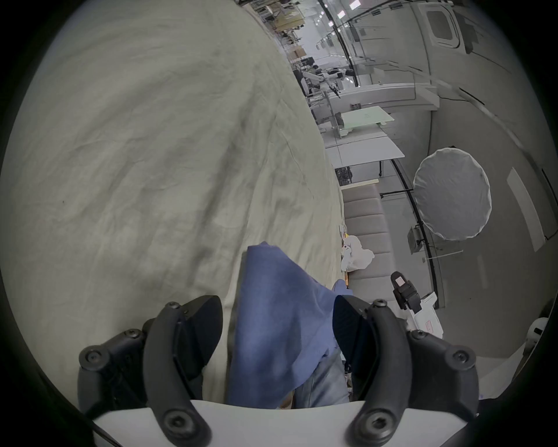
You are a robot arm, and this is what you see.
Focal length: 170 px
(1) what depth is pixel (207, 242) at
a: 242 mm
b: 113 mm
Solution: b
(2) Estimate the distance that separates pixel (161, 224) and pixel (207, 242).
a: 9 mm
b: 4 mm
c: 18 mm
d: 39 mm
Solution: d
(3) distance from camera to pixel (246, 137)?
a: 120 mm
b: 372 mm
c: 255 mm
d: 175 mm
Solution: d
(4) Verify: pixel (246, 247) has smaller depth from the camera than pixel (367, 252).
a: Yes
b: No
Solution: a
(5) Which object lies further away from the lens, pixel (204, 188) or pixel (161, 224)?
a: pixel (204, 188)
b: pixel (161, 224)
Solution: a
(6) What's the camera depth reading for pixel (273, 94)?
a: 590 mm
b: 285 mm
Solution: b
